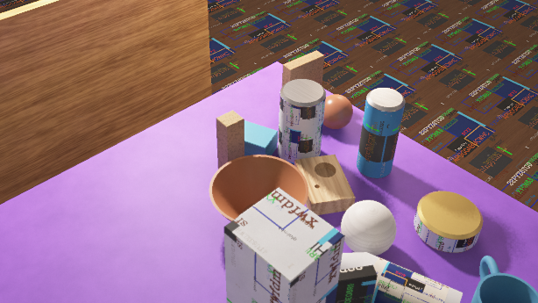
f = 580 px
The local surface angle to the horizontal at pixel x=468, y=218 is 0°.
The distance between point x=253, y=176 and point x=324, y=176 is 10.8 cm.
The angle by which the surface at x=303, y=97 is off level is 0°.
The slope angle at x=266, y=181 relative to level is 53°.
